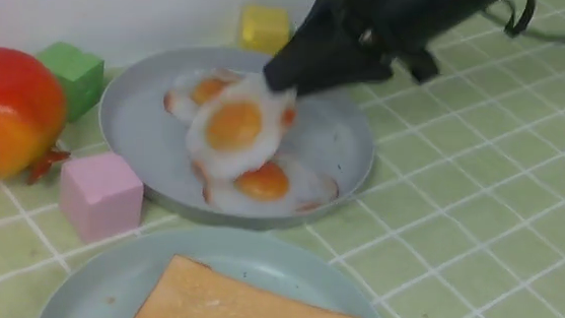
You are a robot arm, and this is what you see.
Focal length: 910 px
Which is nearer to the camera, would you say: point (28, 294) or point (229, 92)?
Point (28, 294).
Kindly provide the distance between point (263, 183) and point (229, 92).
64 millimetres.
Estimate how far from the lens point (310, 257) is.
538 millimetres.
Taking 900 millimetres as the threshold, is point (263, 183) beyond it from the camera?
No.
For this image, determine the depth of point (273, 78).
591 millimetres.
